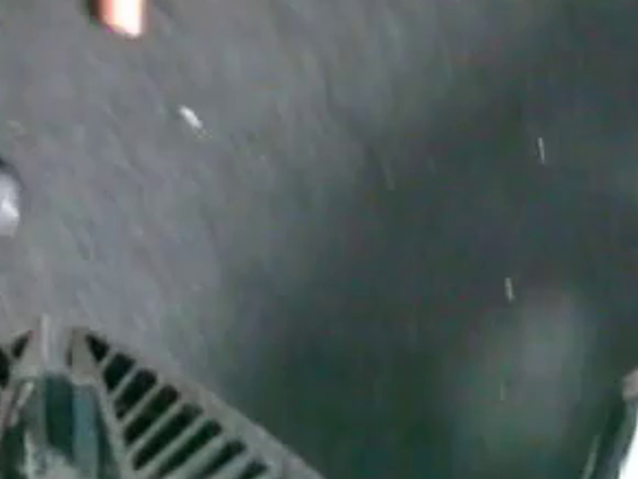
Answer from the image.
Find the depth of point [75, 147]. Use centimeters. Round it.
approx. 22 centimeters
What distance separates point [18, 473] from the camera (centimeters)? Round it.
approx. 11 centimeters
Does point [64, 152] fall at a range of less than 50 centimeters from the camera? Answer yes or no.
yes
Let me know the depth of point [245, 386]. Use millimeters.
approx. 245 millimeters
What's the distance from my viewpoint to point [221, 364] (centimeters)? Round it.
approx. 24 centimeters
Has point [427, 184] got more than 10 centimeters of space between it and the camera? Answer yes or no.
yes
